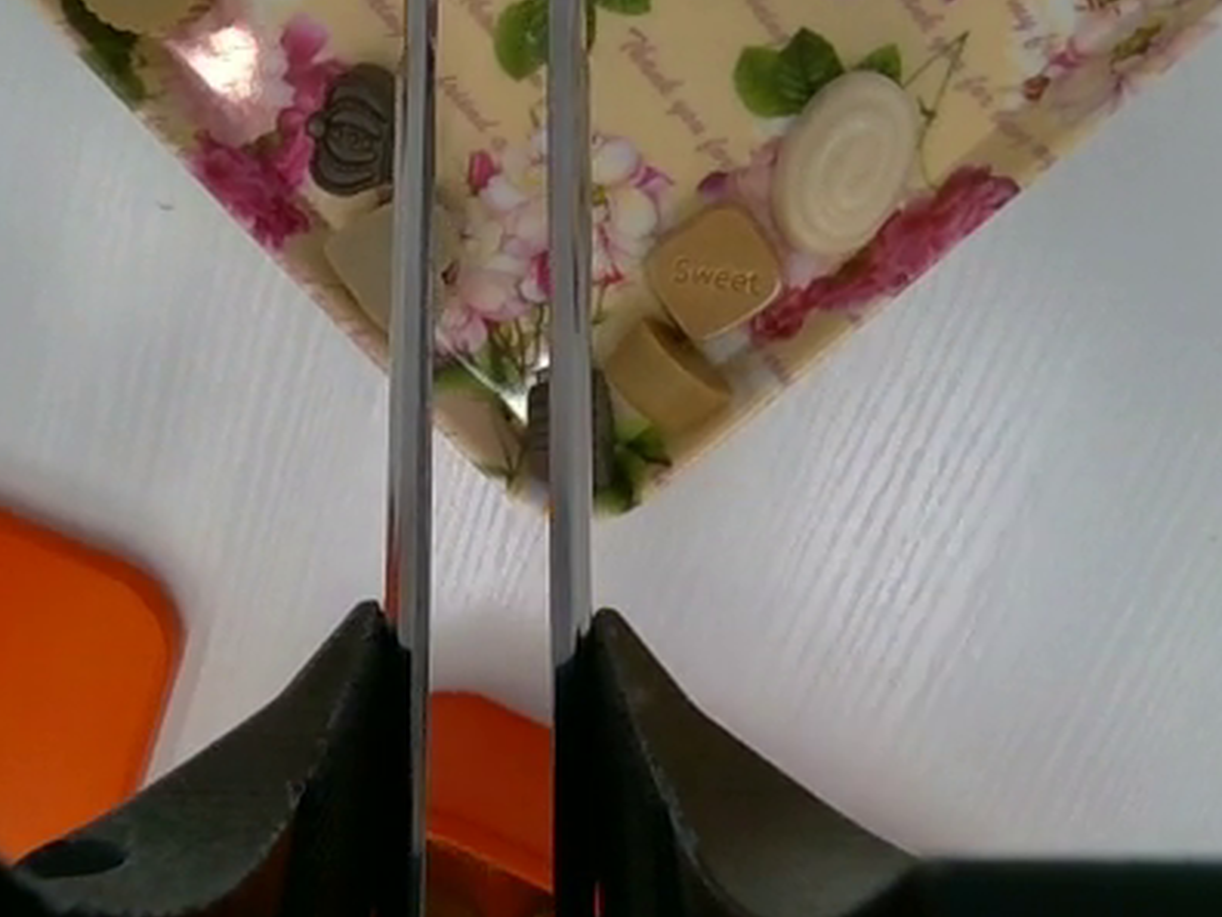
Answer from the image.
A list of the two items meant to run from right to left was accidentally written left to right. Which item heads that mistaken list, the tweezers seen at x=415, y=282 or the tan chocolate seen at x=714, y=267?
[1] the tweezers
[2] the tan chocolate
[1]
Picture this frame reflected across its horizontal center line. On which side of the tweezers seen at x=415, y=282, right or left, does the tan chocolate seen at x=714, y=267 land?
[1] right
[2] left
[1]
